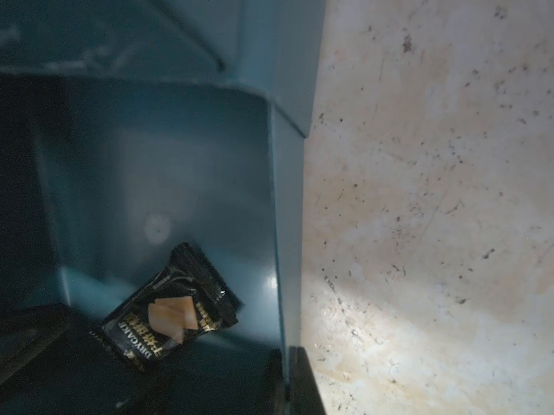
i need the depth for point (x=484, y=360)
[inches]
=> 4.2 inches
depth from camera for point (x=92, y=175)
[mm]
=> 153 millimeters
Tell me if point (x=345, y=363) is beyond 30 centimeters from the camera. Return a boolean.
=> false
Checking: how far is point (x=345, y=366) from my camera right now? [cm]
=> 13.0 centimeters
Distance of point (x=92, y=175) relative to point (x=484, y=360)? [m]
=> 0.239 meters
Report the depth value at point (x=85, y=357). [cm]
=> 16.5 centimeters
